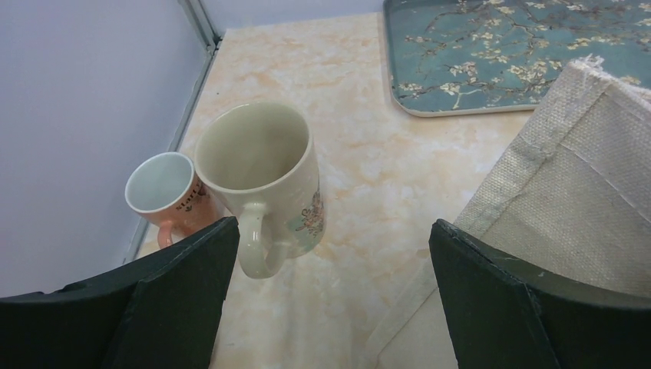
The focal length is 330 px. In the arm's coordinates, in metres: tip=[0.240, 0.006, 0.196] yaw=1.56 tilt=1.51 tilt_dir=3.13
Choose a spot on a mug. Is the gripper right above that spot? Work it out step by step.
Mug: at (254, 150)
Going straight down, the gripper lands at: (360, 329)
Error right in the picture ≈ -0.083 m
Error up in the picture ≈ 0.136 m
Picture right, in the arm's axes = (cos(yaw), sin(yaw)) = (cos(1.56), sin(1.56)) = (0.011, 1.000)
Picture up, in the arm's axes = (-sin(yaw), cos(yaw)) = (-1.000, 0.011)
Move = error right × picture right + error up × picture up = -0.083 × (0.011, 1.000) + 0.136 × (-1.000, 0.011) = (-0.137, -0.082) m
New position = tip + move = (0.240, 0.006) + (-0.137, -0.082) = (0.103, -0.076) m
Distance to move = √((-0.137)² + (-0.082)²) = 0.160 m
Lined up (within 0.02 m)? 0.160 ≥ 0.02, so no
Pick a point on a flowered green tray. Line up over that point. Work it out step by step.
Flowered green tray: at (480, 53)
Going straight down, the gripper lands at: (360, 329)
Error right in the picture ≈ 0.194 m
Error up in the picture ≈ 0.361 m
Picture right, in the arm's axes = (cos(yaw), sin(yaw)) = (cos(1.56), sin(1.56)) = (0.011, 1.000)
Picture up, in the arm's axes = (-sin(yaw), cos(yaw)) = (-1.000, 0.011)
Move = error right × picture right + error up × picture up = 0.194 × (0.011, 1.000) + 0.361 × (-1.000, 0.011) = (-0.359, 0.198) m
New position = tip + move = (0.240, 0.006) + (-0.359, 0.198) = (-0.119, 0.204) m
Distance to move = √((-0.359)² + 0.198²) = 0.410 m
Lined up before the move (within 0.02 m)? 0.410 ≥ 0.02, so no
